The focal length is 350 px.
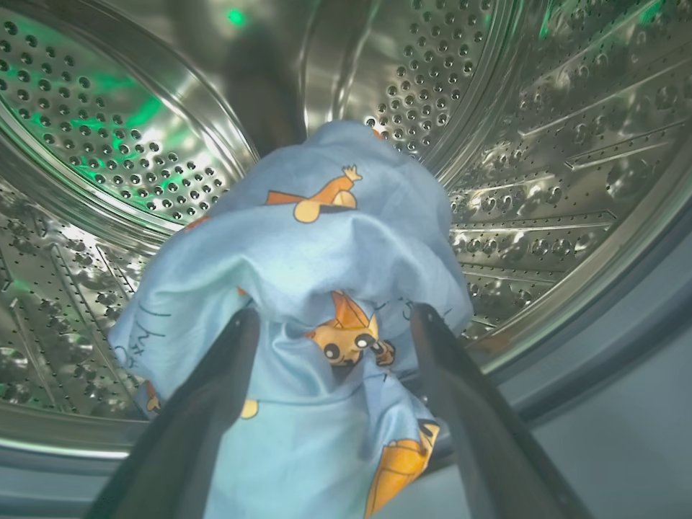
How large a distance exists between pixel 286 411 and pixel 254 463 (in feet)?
0.072

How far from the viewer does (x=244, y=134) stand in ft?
1.094

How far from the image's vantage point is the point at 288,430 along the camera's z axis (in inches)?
4.88

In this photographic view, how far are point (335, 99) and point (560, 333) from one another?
0.280 meters

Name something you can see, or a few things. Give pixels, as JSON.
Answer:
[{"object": "clothes", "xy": [316, 253]}]

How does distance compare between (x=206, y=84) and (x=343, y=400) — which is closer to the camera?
(x=343, y=400)

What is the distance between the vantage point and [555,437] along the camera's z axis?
115 millimetres

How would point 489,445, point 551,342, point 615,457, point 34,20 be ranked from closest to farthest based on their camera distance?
point 489,445, point 615,457, point 551,342, point 34,20

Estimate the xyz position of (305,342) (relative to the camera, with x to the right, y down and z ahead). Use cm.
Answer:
(-1.4, 3.0, 12.4)

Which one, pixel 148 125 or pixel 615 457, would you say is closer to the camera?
pixel 615 457

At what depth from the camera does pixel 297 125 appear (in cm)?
32.7

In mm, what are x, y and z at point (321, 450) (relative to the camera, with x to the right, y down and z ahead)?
(-9, 70, 124)

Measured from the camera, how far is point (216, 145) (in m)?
0.340

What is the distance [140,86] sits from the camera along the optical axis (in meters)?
0.310

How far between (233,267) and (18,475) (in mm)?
132

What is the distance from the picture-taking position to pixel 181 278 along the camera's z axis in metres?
0.112

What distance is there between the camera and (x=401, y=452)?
0.422 ft

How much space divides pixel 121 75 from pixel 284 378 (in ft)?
1.048
